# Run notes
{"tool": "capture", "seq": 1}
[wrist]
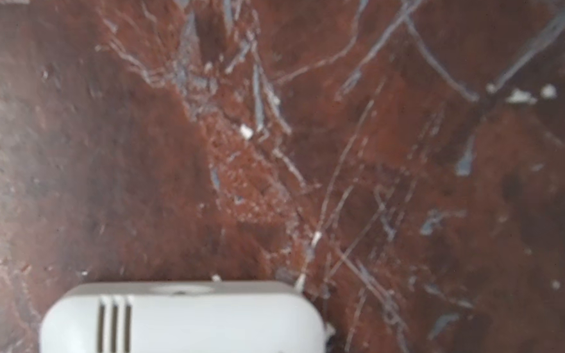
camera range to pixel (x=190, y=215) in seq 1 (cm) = 9.2
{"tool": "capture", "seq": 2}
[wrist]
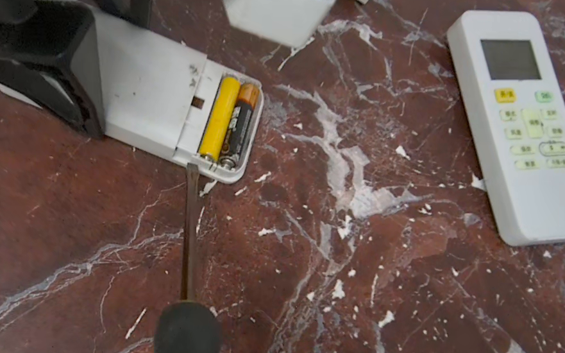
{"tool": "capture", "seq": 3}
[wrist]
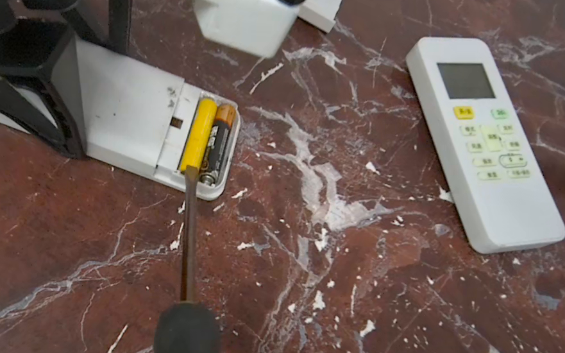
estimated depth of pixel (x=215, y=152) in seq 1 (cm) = 9.4
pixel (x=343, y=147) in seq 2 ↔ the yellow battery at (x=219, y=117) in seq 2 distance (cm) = 7.7
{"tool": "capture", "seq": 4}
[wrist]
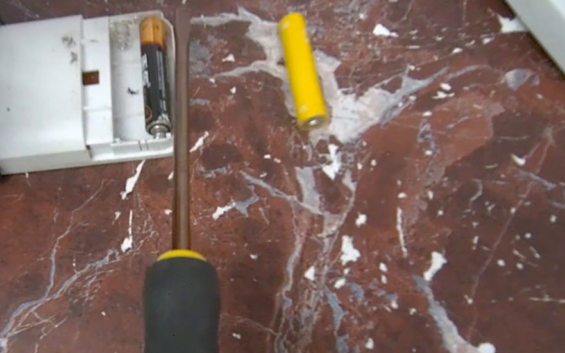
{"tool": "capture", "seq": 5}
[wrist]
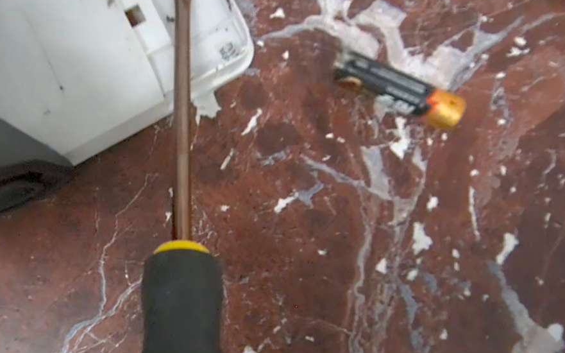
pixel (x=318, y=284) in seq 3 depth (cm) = 23.1
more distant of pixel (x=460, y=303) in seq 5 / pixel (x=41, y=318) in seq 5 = pixel (x=460, y=303) in seq 5
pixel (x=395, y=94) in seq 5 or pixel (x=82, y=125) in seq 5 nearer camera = pixel (x=82, y=125) in seq 5
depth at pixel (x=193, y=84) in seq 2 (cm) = 21.8
